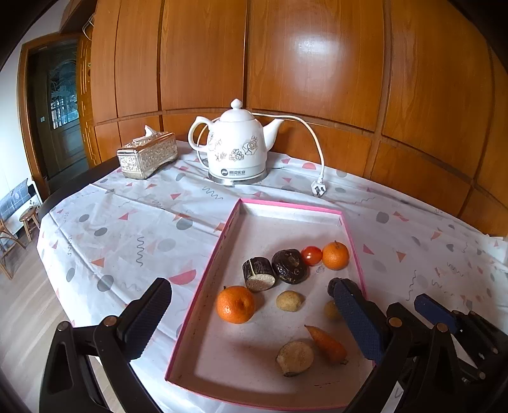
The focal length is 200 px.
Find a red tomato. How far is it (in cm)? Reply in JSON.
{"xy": [311, 255], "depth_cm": 24.1}
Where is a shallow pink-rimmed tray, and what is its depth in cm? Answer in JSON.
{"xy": [219, 241], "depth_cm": 25.2}
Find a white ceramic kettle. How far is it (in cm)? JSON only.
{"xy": [237, 146], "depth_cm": 39.3}
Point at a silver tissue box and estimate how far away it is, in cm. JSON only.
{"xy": [147, 155], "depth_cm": 46.3}
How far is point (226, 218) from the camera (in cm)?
33.9
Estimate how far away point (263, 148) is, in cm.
42.5
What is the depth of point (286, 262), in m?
0.225
